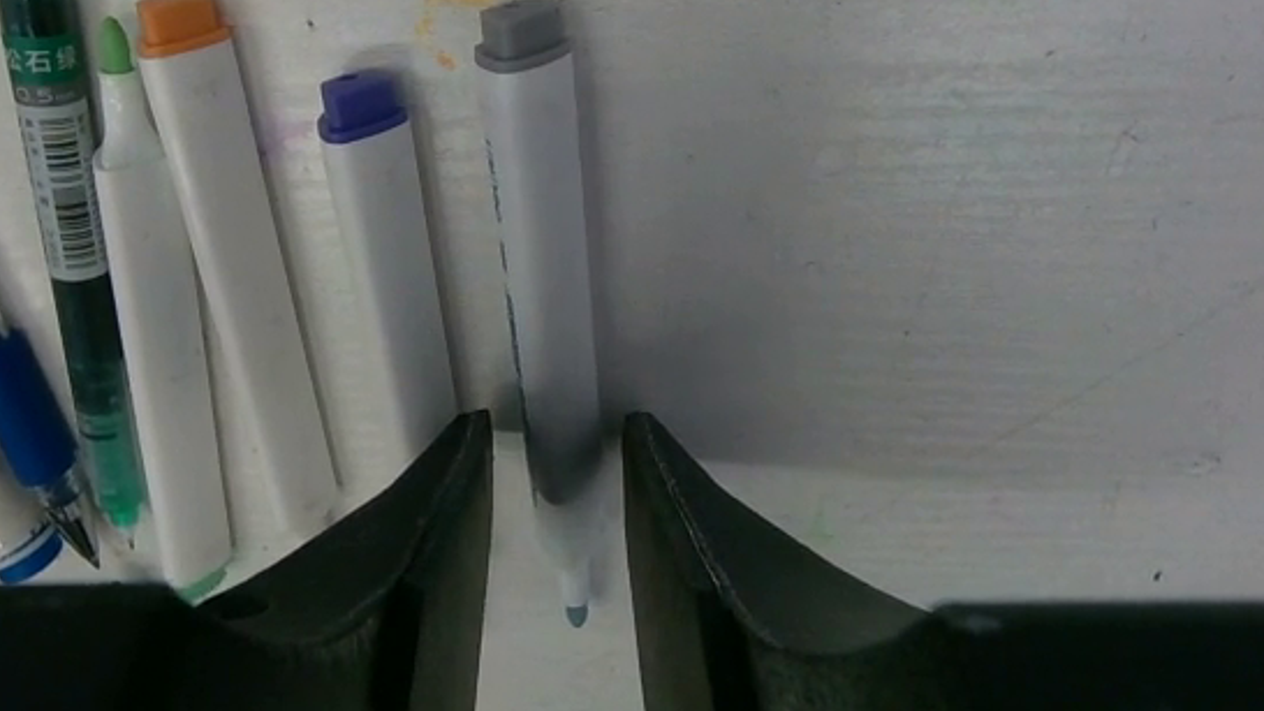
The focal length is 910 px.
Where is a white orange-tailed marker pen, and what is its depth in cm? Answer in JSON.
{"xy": [186, 52], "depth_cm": 12.6}
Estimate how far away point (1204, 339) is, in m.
0.126
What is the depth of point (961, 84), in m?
0.116
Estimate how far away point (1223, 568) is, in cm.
14.2
